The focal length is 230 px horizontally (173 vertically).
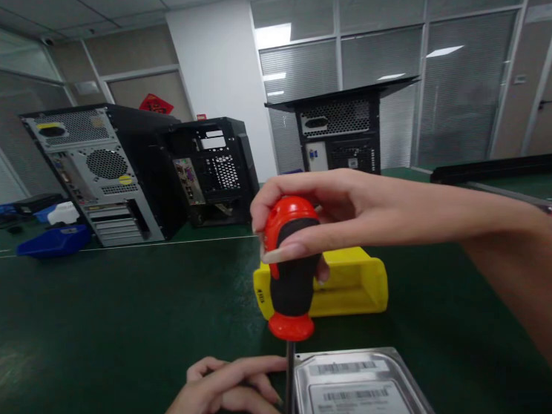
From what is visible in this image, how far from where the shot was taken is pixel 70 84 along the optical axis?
2.992 metres

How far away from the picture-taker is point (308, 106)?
1.569ft

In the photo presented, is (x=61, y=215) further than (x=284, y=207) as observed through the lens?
Yes

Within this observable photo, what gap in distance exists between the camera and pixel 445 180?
2.633 feet

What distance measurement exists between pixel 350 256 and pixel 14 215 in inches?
62.29

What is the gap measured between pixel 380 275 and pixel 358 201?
0.205 m

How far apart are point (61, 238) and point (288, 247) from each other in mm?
732

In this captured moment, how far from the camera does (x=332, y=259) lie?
0.303 m

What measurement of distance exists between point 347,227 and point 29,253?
774 mm

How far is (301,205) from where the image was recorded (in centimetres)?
13.4

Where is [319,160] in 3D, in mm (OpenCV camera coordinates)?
(102, -144, 539)

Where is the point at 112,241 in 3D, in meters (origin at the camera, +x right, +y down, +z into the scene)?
(-0.424, 0.119, 0.588)

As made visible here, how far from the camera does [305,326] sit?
0.143m

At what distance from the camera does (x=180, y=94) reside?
273.7 centimetres

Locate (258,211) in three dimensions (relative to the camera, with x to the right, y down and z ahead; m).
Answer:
(-0.010, 0.004, 0.136)

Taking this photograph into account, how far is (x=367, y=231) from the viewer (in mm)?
113

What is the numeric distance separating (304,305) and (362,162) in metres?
0.461

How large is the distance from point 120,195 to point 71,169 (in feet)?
0.420

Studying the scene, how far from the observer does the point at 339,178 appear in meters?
0.124
